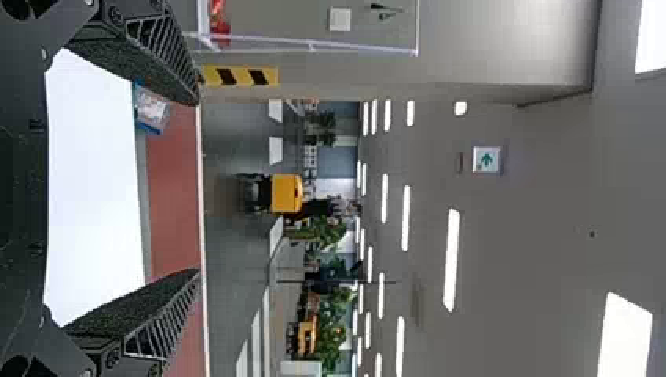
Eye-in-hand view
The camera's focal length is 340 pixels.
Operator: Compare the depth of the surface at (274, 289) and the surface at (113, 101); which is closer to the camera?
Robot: The surface at (113, 101).
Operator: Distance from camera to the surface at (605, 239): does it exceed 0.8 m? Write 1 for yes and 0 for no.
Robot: 1
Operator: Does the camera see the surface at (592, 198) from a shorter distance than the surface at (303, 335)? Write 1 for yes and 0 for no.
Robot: 1
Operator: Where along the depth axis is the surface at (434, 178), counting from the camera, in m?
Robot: Approximately 5.1 m.
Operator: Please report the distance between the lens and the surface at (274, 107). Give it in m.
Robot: Approximately 7.3 m.
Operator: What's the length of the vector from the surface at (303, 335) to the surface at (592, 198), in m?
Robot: Approximately 8.2 m.
